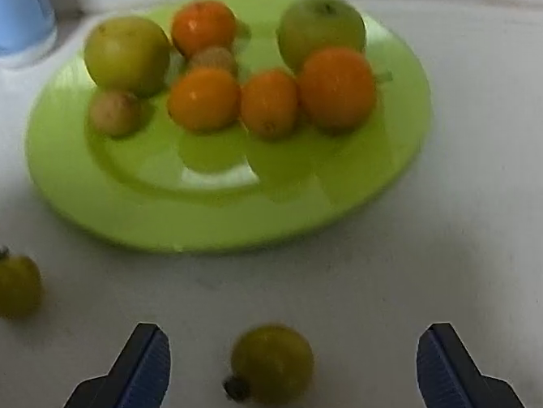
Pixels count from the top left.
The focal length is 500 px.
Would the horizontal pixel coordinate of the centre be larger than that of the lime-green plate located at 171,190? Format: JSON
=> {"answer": "yes"}
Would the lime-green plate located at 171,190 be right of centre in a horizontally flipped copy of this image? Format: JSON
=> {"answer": "yes"}
